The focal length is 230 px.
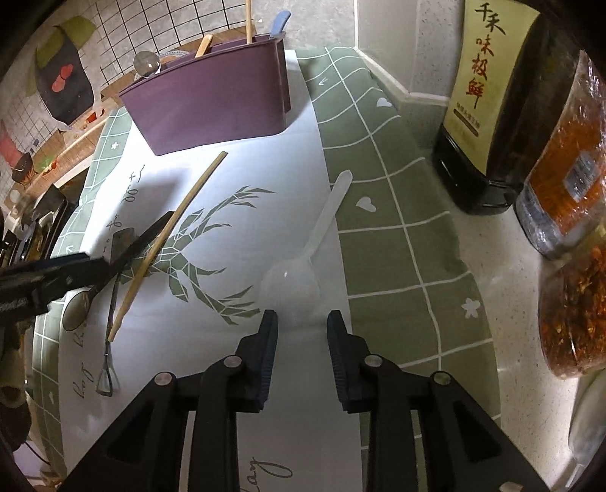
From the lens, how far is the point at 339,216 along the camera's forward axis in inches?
6.49

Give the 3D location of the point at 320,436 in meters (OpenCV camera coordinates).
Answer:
(0.010, 0.098, 0.100)

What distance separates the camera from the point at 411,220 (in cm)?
15.4

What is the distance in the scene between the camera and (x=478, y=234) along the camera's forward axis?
5.76 inches

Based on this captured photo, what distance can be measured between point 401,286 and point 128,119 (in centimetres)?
45.9

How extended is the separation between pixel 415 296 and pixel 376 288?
0.025 meters

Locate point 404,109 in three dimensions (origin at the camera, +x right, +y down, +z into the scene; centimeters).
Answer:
(8.9, -12.9, 16.0)

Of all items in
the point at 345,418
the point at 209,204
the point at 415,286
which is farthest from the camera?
the point at 209,204

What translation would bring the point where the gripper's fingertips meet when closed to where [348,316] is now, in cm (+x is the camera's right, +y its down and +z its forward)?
(2.6, -0.2, 0.1)

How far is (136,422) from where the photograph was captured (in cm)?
4.4

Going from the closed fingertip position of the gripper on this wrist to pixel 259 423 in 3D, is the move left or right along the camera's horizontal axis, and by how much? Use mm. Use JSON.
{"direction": "left", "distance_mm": 25}

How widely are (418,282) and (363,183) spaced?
9.0 cm

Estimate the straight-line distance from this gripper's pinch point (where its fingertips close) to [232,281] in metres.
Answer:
0.055

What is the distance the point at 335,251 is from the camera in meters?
0.152

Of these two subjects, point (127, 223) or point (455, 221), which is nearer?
point (455, 221)

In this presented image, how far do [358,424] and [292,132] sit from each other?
0.254m

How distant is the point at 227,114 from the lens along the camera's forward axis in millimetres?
194

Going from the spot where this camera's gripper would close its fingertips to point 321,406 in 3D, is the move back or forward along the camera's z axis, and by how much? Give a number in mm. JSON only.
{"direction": "back", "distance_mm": 22}

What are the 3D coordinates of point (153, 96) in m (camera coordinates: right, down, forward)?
(-0.153, -0.167, 0.161)

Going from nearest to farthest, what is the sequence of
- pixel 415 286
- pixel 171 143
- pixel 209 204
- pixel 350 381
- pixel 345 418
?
pixel 350 381 → pixel 345 418 → pixel 415 286 → pixel 209 204 → pixel 171 143

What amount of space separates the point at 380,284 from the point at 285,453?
117 mm

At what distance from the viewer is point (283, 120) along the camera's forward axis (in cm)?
21.3

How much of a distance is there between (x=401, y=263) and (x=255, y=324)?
9.9cm

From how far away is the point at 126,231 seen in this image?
0.611ft

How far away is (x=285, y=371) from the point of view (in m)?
0.119

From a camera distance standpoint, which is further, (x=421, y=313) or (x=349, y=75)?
(x=349, y=75)

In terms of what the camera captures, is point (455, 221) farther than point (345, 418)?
Yes
